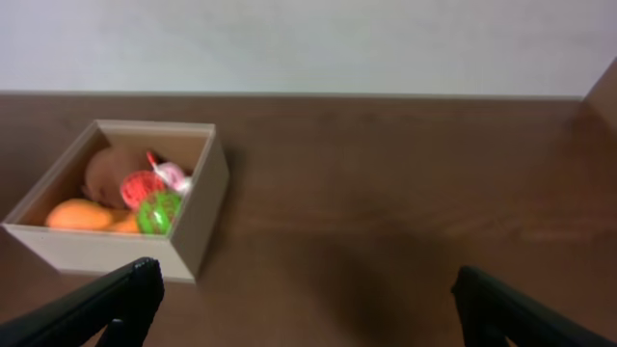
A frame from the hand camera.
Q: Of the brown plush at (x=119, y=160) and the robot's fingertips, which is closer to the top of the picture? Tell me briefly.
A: The brown plush at (x=119, y=160) is nearer the top of the picture than the robot's fingertips.
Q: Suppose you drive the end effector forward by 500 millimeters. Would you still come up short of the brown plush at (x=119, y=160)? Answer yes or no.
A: no
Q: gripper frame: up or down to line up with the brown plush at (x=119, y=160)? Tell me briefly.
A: Go down.
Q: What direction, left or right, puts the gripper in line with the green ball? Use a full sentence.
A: In this image, the green ball sits on the gripper's left.
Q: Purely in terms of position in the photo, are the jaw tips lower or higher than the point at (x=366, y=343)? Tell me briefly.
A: The jaw tips are higher in the photo.
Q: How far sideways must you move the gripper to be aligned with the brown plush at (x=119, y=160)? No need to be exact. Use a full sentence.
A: The left/right displacement of the brown plush at (x=119, y=160) relative to the tool tip is 255 millimeters left.
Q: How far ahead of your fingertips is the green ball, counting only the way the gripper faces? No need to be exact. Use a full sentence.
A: The approach-axis offset between the TCP and the green ball is 236 millimeters.
